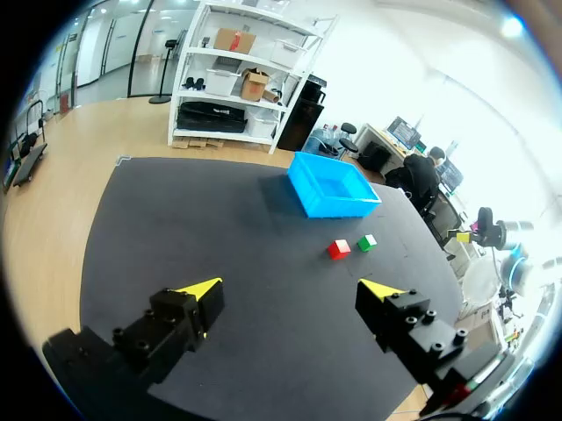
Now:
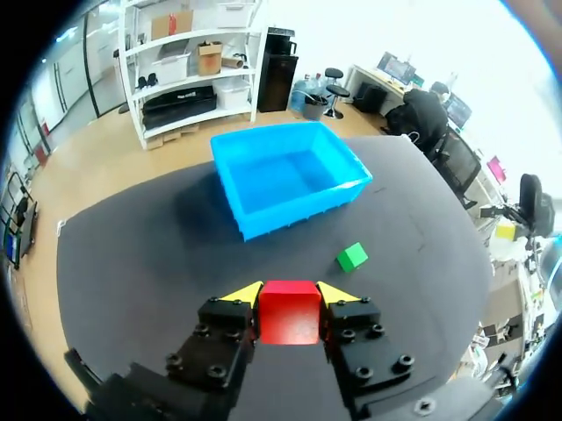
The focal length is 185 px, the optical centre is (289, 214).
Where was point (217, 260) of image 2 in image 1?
[291, 224]
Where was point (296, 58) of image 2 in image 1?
[321, 107]
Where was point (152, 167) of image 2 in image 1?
hidden
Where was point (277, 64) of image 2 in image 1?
[304, 109]
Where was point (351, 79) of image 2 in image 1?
[362, 136]
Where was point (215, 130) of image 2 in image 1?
[236, 151]
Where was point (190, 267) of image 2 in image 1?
[272, 223]
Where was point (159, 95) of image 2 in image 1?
[198, 101]
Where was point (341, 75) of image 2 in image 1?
[354, 132]
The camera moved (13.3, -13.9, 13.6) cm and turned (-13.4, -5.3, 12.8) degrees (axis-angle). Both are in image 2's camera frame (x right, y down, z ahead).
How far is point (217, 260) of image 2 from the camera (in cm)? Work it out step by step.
Match in image 1: (291, 224)
Lens distortion: too large to triangulate
Depth: about 23.8 cm
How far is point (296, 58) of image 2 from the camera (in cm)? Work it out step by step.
Match in image 1: (321, 107)
Lens distortion: too large to triangulate
Depth: about 131.4 cm
